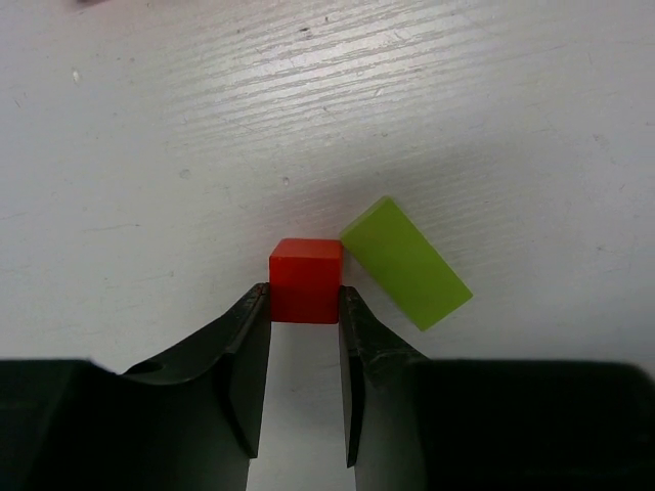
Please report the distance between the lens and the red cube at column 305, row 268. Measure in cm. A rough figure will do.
14 centimeters

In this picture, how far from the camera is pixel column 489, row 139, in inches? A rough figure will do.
6 inches

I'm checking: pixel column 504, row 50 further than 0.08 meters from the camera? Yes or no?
yes

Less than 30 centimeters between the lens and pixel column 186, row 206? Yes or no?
yes

